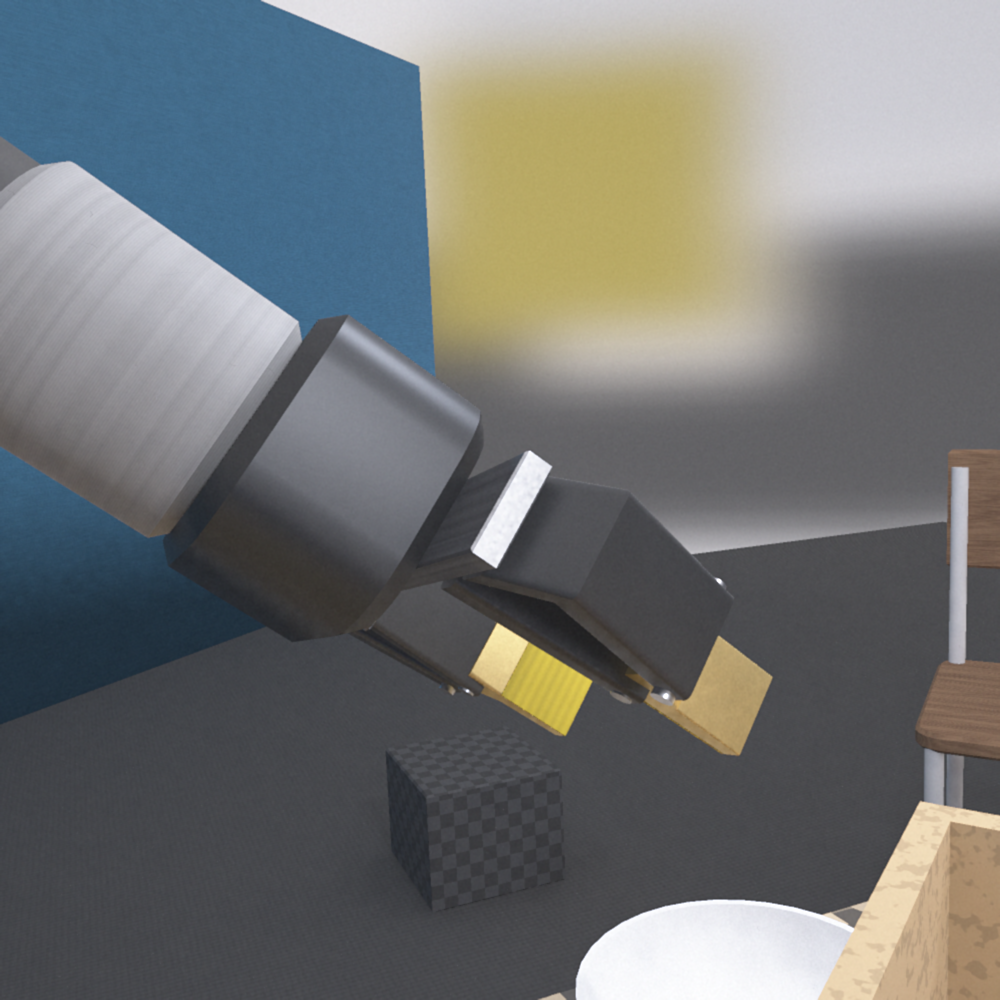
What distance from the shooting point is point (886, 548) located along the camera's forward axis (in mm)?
5295

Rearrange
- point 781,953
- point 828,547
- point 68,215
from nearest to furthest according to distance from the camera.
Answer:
point 68,215 < point 781,953 < point 828,547

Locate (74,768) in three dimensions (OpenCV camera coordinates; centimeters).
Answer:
(-115.1, 72.7, 280.3)

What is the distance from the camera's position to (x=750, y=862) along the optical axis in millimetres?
2131

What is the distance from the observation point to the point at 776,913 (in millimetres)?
438

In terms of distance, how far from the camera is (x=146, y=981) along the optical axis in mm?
1807

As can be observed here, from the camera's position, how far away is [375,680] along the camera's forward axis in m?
3.464

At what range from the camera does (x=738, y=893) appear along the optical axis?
2.012m

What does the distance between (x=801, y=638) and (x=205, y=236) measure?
8.717 feet

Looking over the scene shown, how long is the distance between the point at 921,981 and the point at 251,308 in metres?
0.196

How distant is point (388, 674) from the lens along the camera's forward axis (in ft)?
11.564

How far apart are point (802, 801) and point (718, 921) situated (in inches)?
83.41

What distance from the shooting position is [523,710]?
11.06 inches

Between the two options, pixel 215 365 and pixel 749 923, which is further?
pixel 749 923

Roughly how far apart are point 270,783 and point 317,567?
261.1 centimetres

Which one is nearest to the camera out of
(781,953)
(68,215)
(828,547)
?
(68,215)

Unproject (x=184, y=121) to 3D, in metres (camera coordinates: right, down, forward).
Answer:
(-1.152, -1.383, 3.783)

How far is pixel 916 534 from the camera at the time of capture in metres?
5.640

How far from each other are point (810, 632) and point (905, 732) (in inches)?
40.28

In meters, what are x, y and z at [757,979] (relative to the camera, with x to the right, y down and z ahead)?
(0.108, 0.201, 0.434)
